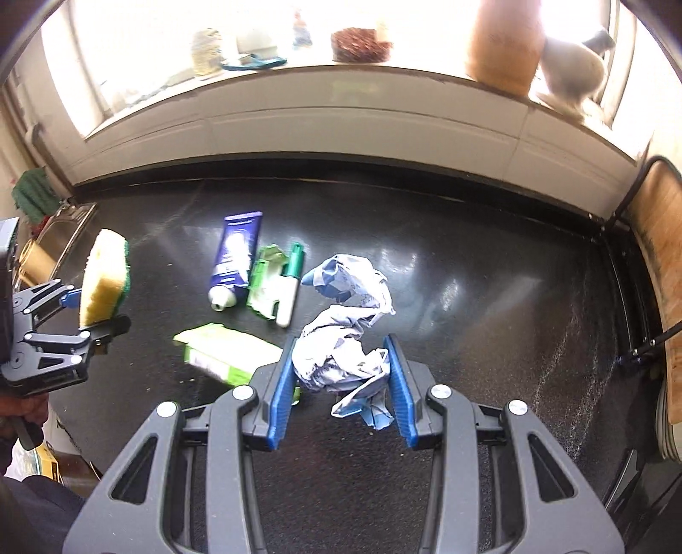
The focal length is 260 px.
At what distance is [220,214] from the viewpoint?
1.148 ft

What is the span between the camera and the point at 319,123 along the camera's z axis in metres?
0.30

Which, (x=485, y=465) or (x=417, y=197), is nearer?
(x=485, y=465)

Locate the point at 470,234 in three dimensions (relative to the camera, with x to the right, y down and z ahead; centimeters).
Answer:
(16.4, -5.8, 30.5)

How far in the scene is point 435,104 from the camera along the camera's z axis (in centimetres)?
24.1

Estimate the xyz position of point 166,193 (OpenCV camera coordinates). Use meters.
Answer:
(-0.339, -0.166, 0.402)

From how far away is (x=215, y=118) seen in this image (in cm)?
31.0

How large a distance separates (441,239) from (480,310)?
0.10 meters

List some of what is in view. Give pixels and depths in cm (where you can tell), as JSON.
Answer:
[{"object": "wooden board", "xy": [652, 239]}, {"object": "windowsill", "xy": [419, 74], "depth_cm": 21.4}, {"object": "blue tube", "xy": [235, 260], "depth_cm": 29.3}, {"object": "green wrapper", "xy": [226, 354], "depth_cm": 19.7}, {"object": "crumpled blue-white paper wad", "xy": [345, 337], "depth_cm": 10.9}, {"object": "green-capped pen", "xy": [287, 295], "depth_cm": 26.3}]

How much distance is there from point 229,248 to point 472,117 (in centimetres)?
33.9

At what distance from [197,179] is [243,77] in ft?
0.74

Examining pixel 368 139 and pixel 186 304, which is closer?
pixel 186 304

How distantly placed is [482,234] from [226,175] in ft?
1.34

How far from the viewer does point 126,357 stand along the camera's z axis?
0.24 metres

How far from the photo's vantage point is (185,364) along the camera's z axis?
0.24 meters

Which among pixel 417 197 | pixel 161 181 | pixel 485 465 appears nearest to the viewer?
pixel 485 465

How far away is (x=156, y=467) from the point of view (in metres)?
0.04

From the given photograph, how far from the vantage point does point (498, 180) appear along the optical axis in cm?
30.1
